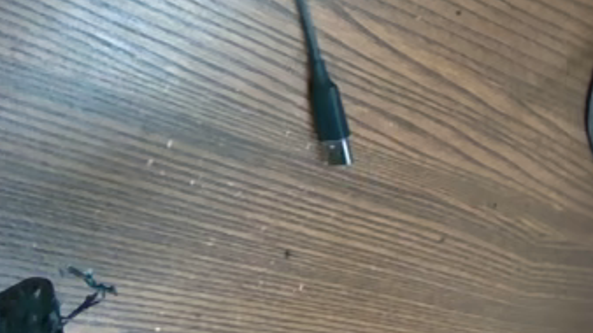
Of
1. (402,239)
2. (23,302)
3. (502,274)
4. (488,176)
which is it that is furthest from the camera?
(502,274)

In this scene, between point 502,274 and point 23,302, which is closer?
point 23,302

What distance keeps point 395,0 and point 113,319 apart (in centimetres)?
19.2

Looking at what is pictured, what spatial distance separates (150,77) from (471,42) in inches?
6.83

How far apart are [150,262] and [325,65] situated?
115mm

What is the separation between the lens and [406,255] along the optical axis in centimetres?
31.3

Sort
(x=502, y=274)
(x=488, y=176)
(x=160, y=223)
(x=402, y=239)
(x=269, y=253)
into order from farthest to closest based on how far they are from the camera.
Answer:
1. (x=502, y=274)
2. (x=488, y=176)
3. (x=402, y=239)
4. (x=269, y=253)
5. (x=160, y=223)

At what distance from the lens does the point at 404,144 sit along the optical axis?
0.30 meters

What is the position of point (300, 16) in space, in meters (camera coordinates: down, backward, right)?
(-0.068, -0.253, 0.002)

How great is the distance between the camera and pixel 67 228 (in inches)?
9.03

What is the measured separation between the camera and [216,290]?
0.868 ft

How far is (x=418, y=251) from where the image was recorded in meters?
0.32

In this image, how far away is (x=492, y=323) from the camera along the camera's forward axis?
0.36 meters

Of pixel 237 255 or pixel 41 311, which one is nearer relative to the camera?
pixel 41 311

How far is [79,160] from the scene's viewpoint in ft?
0.74

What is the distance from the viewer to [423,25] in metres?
0.29

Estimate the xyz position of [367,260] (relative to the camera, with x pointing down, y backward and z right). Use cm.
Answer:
(4.8, -30.1, 3.8)

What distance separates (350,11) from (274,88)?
2.07 inches

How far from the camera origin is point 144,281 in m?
0.25

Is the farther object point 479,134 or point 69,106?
point 479,134

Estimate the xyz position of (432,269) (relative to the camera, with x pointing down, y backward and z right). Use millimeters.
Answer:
(58, -324, 78)

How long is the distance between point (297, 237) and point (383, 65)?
9.4cm

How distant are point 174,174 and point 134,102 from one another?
0.113ft
